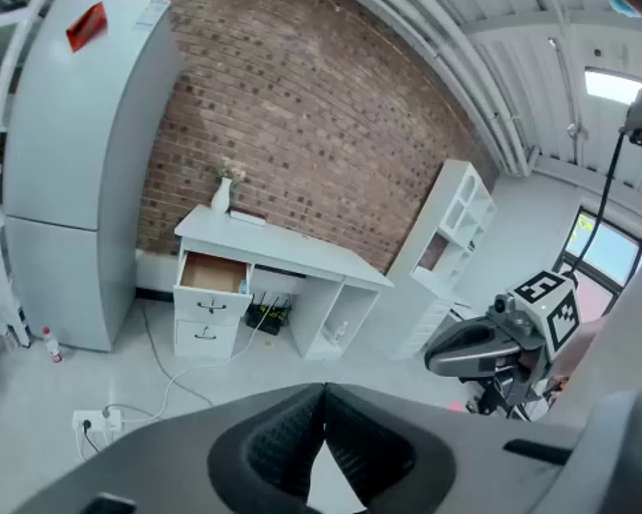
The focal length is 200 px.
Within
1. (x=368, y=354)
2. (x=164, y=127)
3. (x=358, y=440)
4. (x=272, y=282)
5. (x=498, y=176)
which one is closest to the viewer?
(x=358, y=440)

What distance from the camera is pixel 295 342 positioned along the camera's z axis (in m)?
1.55

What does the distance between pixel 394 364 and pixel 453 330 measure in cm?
197.6

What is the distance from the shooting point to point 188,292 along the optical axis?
717 millimetres

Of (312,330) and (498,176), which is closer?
(312,330)

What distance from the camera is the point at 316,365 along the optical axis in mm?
1420

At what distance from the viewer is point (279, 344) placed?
4.822ft

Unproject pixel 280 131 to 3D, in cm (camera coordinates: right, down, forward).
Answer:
(-27.9, -87.7, 130.1)

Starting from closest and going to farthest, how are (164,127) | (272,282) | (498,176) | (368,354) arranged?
(164,127) < (272,282) < (368,354) < (498,176)

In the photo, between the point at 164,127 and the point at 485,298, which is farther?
the point at 485,298

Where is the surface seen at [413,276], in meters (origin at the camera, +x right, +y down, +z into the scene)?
(0.949, 0.182, 1.944)

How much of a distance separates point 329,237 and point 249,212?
29.68 inches

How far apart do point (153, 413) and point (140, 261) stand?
3.336 ft

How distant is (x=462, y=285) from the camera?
265.3 centimetres

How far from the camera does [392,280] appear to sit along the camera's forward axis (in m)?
2.15

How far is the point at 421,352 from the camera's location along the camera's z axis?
7.449 ft

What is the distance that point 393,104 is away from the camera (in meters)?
1.52

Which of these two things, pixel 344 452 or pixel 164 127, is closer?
pixel 344 452

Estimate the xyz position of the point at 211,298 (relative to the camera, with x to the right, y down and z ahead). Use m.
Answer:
(-0.466, 0.167, 0.778)

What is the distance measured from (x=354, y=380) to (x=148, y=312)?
1.67 metres

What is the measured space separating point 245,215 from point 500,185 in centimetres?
369.0

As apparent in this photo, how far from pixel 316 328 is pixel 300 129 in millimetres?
1424

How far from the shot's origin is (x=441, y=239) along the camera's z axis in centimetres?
244.5
